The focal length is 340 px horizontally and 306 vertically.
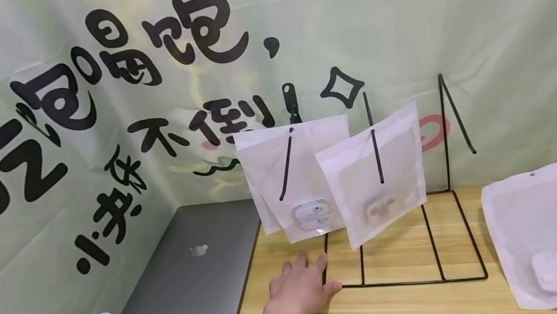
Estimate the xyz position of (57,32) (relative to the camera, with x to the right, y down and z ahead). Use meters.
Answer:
(-0.297, -0.187, 0.503)

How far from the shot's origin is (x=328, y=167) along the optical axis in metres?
0.431

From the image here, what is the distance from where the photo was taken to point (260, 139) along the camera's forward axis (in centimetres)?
49.3

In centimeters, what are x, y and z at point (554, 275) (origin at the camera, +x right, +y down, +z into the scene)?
(37.7, 18.1, 42.4)

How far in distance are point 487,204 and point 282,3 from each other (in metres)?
0.461

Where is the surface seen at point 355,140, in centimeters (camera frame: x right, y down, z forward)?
(10.0, -2.4, 43.0)

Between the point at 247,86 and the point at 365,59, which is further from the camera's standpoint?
the point at 247,86

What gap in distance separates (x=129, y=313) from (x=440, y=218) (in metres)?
0.573

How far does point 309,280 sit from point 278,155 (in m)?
0.202

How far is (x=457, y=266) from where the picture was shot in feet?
1.679

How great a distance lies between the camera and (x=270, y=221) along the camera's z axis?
0.591 metres

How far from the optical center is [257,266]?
0.637m

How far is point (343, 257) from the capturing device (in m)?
0.593

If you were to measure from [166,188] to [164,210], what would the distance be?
0.172 feet

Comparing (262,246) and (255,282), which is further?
(262,246)

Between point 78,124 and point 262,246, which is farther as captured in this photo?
point 262,246

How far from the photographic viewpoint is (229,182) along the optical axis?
0.748m

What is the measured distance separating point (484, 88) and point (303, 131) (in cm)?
28.6

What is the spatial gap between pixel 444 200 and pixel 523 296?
22.2 cm

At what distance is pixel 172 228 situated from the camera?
77.5cm

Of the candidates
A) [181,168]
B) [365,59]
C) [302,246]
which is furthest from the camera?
[181,168]

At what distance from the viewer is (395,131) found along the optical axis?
0.440 meters

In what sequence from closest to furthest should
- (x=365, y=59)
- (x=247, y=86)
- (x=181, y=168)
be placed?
1. (x=365, y=59)
2. (x=247, y=86)
3. (x=181, y=168)
